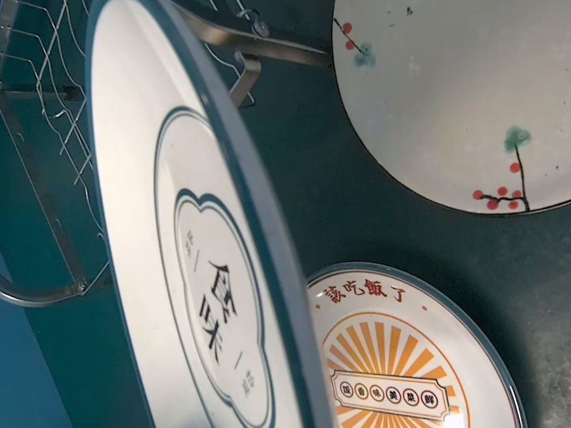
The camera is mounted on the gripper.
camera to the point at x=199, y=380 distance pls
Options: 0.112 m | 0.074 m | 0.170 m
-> 0.170 m
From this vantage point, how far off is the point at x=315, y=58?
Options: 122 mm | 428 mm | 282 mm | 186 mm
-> 282 mm
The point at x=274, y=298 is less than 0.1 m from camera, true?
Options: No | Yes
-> Yes
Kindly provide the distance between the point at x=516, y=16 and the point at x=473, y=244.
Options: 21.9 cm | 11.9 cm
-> 11.9 cm
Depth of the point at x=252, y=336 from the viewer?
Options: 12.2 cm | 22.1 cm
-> 12.2 cm
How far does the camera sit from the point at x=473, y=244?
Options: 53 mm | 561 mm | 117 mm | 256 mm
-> 256 mm
